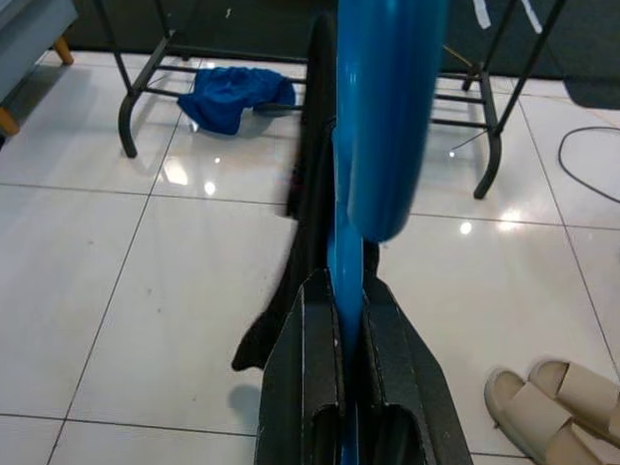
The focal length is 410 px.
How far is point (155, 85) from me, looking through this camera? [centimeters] Roughly 129.0 cm.
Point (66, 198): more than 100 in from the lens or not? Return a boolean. false
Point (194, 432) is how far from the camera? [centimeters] Around 75.9 cm.
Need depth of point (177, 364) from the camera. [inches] Roughly 32.4 in.
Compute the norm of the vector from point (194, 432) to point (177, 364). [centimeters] The distance is about 13.6 cm.
